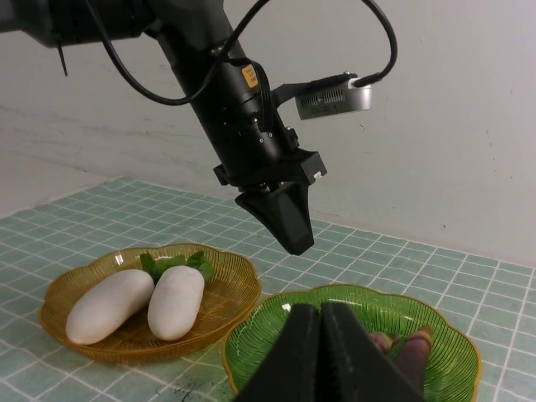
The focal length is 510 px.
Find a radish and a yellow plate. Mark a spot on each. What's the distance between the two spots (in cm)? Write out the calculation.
Radish: pixel (118, 296), depth ≈ 57.7 cm
Yellow plate: pixel (222, 295), depth ≈ 65.4 cm
Difference across the image ≈ 10.7 cm
Depth difference = 65.4 − 57.7 = 7.7 cm
Straight-line distance = √(difference across the image² + depth difference²) = √(10.7² + 7.7²) = 13.2 cm
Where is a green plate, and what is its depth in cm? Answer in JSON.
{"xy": [391, 313], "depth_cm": 57.9}
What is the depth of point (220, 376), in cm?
50.9
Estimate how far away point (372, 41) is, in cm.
78.6
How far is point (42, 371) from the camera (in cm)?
52.2
